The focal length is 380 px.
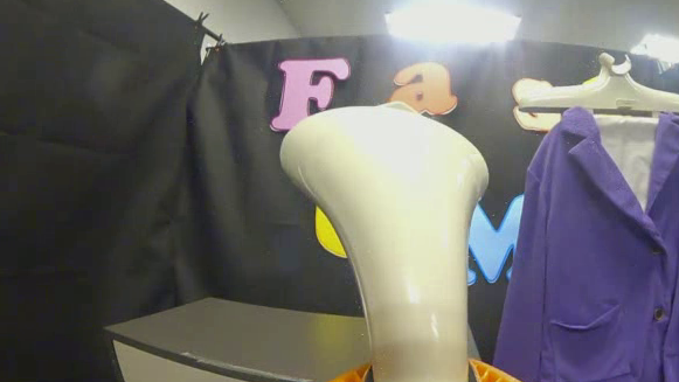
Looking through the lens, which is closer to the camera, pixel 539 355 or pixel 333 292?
pixel 539 355

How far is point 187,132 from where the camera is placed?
3.999 feet

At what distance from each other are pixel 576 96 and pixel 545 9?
2.713 m

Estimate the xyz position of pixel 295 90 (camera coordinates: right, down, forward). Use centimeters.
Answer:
(-16.7, -40.0, 130.1)

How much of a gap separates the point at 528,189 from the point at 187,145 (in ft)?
3.459

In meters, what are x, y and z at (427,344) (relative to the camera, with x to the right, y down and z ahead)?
(0.027, 0.059, 0.116)

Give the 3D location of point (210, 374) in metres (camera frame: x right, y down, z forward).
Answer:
(-0.166, 0.244, 0.391)

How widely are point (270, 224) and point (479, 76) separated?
905 mm

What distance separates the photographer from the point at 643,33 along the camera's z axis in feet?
7.883

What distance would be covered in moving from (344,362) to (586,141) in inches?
20.75

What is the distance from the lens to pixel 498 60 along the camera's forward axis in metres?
1.223

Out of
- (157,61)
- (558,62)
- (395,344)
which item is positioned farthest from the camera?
(558,62)

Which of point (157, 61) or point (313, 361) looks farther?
point (157, 61)

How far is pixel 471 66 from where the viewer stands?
1237 mm

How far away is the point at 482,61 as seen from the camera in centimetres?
123.6

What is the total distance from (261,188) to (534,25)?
2.998 m

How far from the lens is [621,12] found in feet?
7.197

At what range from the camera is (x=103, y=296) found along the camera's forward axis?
0.840 metres

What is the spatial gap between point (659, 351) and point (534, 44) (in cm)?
128.1

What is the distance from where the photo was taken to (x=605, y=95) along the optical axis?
0.563m

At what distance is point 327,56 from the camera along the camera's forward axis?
133.6cm

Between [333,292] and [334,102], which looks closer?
[333,292]

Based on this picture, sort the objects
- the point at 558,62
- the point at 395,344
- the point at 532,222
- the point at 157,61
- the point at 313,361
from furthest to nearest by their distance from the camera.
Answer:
the point at 558,62 → the point at 157,61 → the point at 532,222 → the point at 313,361 → the point at 395,344
